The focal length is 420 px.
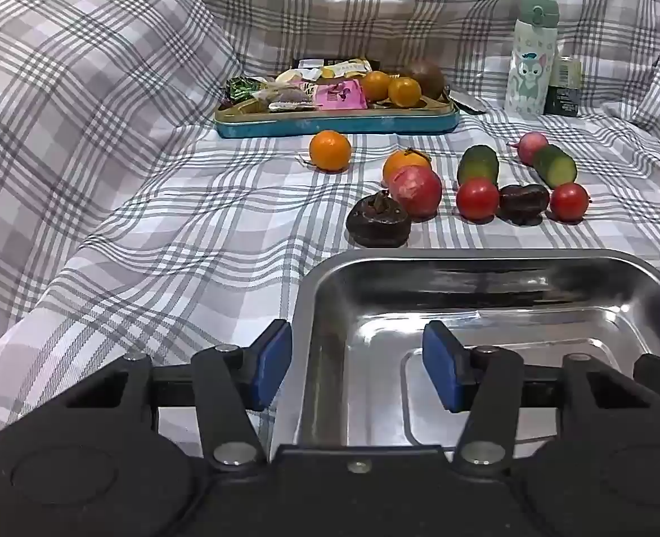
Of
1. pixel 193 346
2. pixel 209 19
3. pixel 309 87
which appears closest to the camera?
pixel 193 346

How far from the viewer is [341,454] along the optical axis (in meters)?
0.063

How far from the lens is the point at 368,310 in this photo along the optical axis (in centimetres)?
26.1

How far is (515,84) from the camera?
52.7 cm

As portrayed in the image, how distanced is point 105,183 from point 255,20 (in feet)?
1.221

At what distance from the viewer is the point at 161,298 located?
227mm

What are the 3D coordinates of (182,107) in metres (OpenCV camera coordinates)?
(-0.188, -0.196, 0.474)

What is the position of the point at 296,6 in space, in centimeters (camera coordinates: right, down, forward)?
(-5.7, -38.5, 53.3)

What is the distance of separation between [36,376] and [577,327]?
0.297 meters

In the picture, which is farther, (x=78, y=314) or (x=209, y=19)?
(x=209, y=19)

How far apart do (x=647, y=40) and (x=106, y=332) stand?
752 millimetres

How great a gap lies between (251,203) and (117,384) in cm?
27.4

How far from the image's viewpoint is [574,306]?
0.830 feet

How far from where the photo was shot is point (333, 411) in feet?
0.674

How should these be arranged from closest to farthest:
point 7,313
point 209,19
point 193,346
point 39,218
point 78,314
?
point 78,314 < point 193,346 < point 7,313 < point 39,218 < point 209,19

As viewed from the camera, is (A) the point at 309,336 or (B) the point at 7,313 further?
(B) the point at 7,313

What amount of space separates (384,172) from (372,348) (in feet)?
0.564

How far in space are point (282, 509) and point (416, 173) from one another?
285 mm

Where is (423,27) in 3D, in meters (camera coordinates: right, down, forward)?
(0.139, -0.367, 0.553)

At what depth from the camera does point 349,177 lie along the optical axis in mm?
386

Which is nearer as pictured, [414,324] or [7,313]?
[414,324]

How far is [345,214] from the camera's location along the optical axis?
1.065 feet

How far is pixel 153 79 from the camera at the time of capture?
435mm
